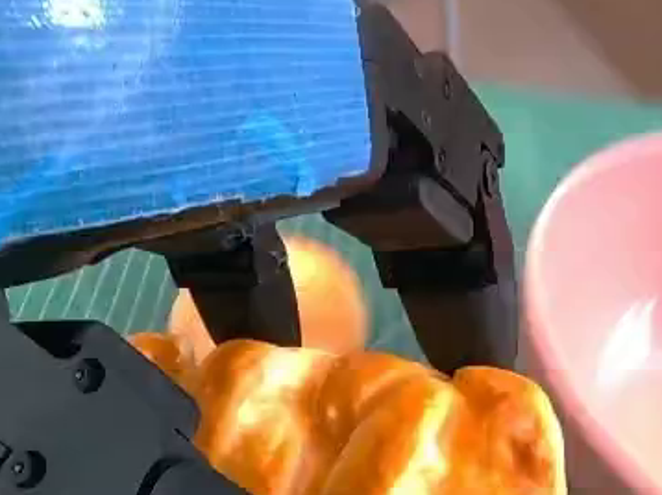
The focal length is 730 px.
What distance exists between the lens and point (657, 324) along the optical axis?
0.318 metres

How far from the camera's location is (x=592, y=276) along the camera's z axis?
0.293 m

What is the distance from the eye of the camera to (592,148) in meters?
0.446

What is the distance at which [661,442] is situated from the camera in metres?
0.288

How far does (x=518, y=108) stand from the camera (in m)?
0.470
